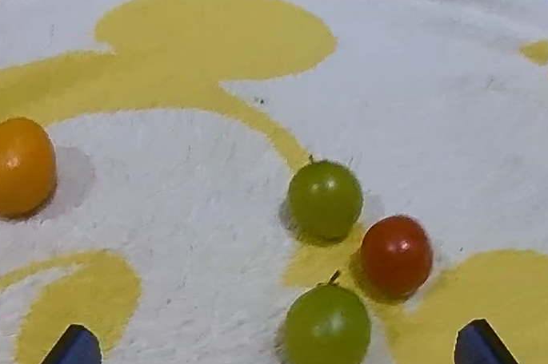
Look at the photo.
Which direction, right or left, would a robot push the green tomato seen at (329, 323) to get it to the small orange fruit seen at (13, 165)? left
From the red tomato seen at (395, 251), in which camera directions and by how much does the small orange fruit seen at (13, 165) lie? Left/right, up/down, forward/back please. left by 0.14 m, up by 0.03 m and forward by 0.01 m
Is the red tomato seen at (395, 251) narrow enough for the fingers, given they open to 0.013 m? no
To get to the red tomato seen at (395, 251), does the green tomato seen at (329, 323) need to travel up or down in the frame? up
